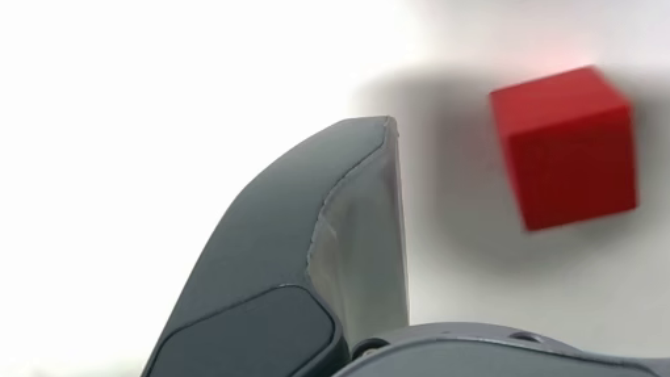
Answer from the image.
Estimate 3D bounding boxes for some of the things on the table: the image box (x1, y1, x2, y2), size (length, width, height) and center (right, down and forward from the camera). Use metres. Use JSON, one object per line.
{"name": "red cube", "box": [490, 67, 637, 230], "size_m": [0.042, 0.041, 0.039], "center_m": [0.080, -0.016, 0.177]}

